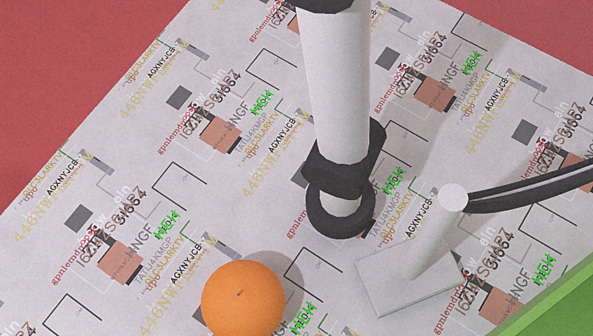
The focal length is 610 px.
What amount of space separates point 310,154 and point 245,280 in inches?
5.46

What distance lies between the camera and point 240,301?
0.56m

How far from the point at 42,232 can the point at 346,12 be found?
1.595ft

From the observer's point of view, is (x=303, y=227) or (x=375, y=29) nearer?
(x=303, y=227)

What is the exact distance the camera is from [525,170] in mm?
673

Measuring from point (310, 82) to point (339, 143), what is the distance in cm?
7.4

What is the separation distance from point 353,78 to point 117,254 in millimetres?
385

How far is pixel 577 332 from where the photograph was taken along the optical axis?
60.4cm

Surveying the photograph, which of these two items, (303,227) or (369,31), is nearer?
(369,31)

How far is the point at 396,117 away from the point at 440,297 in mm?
209

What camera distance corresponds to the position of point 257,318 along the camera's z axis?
0.56 metres

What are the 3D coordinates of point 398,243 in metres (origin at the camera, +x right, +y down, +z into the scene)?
(0.105, 0.079, 0.634)

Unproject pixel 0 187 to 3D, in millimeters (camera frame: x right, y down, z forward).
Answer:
(-669, 43, 1380)

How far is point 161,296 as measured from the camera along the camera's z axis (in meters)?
0.64

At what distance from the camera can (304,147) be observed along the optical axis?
694mm

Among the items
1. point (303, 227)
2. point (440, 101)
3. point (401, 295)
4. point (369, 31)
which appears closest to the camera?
point (369, 31)

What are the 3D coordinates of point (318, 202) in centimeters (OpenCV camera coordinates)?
(2.3, 3.6, 63.2)

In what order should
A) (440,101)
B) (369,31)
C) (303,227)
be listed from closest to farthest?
(369,31) → (303,227) → (440,101)

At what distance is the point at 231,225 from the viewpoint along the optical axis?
663mm

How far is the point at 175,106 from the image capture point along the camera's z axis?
0.72 metres

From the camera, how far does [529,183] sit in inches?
18.03

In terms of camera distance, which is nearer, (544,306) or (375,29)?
(544,306)

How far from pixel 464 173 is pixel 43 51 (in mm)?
1203
